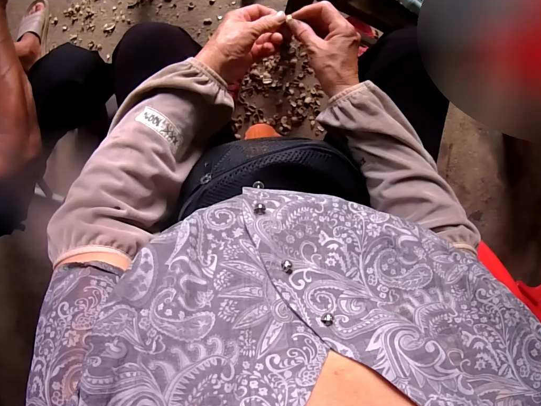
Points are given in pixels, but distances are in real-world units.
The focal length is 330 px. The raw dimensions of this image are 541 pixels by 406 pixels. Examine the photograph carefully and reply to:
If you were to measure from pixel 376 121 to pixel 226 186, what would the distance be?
0.180 meters

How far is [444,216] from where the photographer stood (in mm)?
323

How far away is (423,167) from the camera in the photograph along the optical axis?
0.344 metres

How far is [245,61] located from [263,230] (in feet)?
0.813

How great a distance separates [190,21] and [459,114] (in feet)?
2.597

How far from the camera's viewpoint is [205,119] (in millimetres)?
364

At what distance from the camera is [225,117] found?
383mm

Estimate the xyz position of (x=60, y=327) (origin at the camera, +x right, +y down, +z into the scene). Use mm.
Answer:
(-141, 80, 172)

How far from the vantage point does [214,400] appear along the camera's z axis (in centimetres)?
14.7

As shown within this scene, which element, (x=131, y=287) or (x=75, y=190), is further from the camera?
(x=75, y=190)

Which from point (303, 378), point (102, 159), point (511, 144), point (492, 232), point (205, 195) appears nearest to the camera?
point (303, 378)

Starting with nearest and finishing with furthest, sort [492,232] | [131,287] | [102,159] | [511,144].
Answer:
[131,287] < [102,159] < [511,144] < [492,232]

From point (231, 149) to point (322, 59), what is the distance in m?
0.154

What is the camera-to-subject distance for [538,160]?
819 mm

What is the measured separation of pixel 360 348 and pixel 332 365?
0.021 meters

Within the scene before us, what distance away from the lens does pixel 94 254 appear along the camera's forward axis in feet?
0.794

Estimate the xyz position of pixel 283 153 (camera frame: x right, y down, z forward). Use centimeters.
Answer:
(1.4, -5.2, 33.8)

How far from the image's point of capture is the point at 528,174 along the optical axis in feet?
2.742

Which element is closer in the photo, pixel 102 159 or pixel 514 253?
pixel 102 159

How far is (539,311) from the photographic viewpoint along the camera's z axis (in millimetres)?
802

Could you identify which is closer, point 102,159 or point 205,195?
point 102,159

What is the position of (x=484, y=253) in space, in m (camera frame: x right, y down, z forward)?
(0.525, 0.114, 0.666)

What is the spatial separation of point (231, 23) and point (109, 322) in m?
0.348
